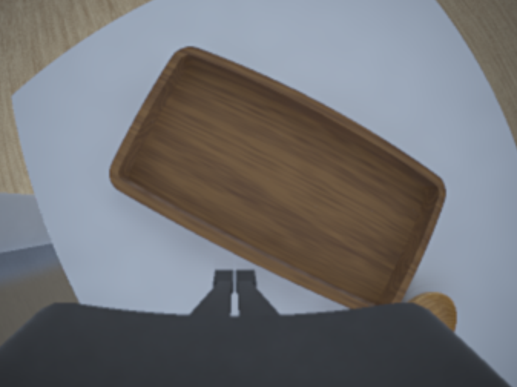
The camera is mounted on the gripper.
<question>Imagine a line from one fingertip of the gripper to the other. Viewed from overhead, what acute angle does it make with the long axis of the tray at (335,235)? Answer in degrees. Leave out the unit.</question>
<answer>27</answer>
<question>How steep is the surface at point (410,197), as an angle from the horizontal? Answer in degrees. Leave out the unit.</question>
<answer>0</answer>
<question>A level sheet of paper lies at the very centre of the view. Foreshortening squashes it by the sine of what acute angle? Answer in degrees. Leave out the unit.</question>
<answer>86</answer>
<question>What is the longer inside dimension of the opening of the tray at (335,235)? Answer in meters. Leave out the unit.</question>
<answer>0.26</answer>
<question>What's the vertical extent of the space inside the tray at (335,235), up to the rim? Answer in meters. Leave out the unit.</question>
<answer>0.02</answer>
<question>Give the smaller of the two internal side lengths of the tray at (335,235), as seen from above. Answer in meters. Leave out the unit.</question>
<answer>0.12</answer>
